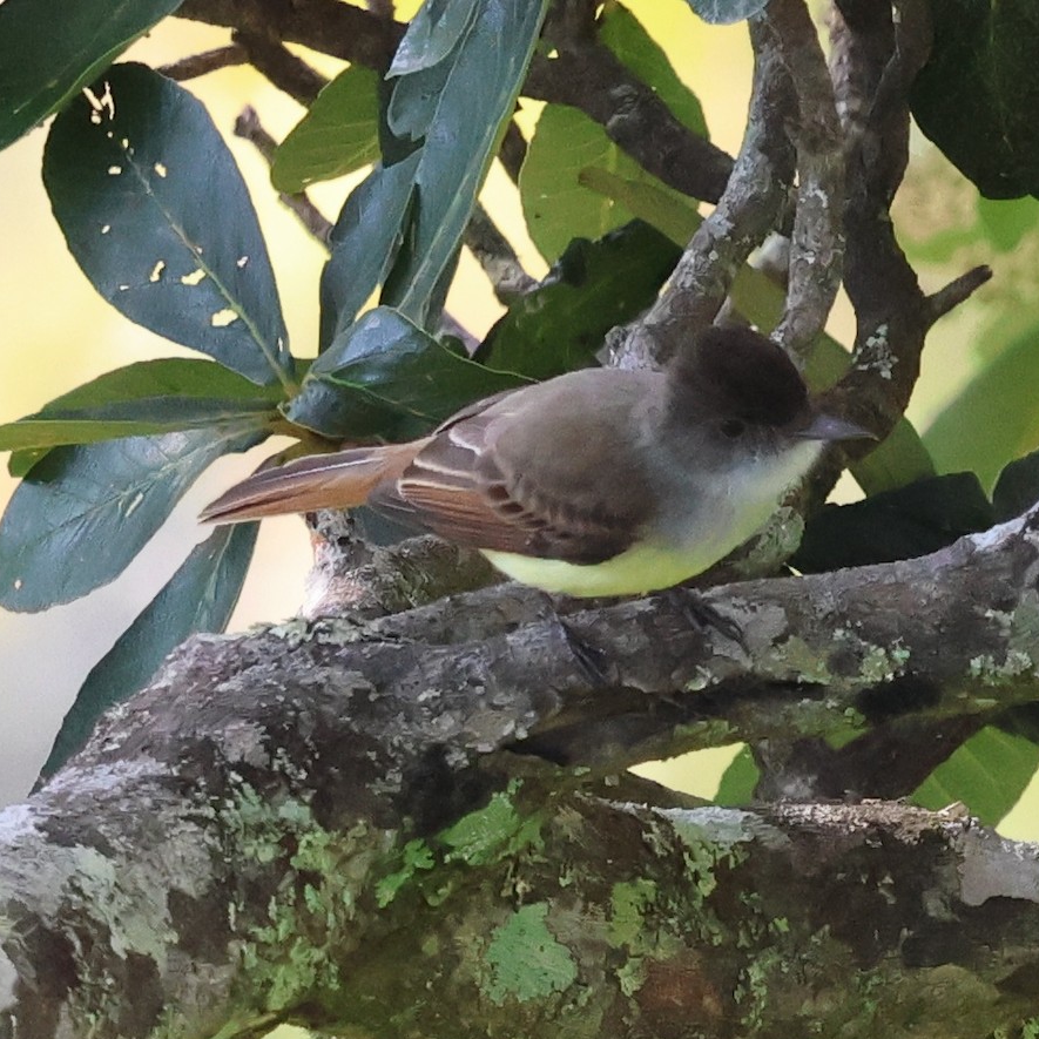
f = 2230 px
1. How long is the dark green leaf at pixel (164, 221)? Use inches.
Approx. 3.7 in
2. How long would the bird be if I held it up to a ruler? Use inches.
Approx. 6.8 in
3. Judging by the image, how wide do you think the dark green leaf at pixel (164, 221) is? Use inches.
Approx. 2.0 in
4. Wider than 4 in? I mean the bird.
No
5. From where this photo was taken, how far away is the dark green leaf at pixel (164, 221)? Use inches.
Approx. 23.9 in
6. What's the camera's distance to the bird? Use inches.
Approx. 22.9 in
